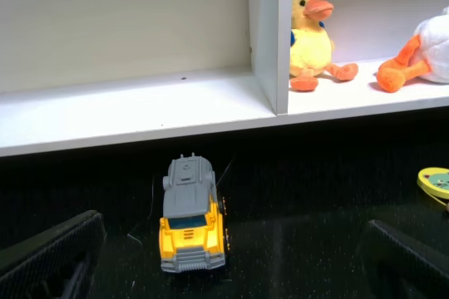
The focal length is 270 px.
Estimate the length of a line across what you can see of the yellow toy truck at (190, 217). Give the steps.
Physical size ≈ 10.7 cm
Edges: (185, 158), (196, 269)
Size in the image = √((196 - 185)² + (269 - 158)²) = 112 px
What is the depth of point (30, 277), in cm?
6.5
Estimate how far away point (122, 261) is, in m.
0.267
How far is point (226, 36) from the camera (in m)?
0.419
